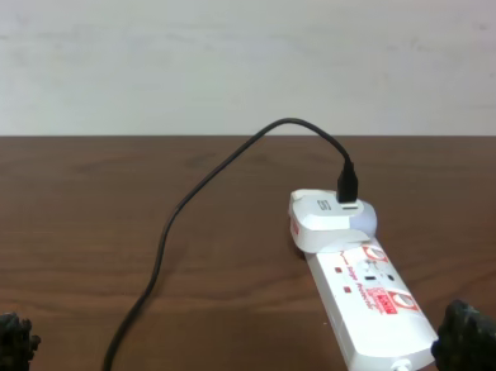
Ranked by vertical place in the image, with rank 1 nearest the top edge, which of the charger or the socket has the lower-numbered rank? the charger
To bring the camera into contact with one of the socket or the charger, which needs more travel? the charger
If the charger and the socket were packed in a box in reverse order from how the photo shows them, which side would the charger be on, right or left? right
Moving rightward in the image from the socket, is the gripper heading toward or away from the charger? away from
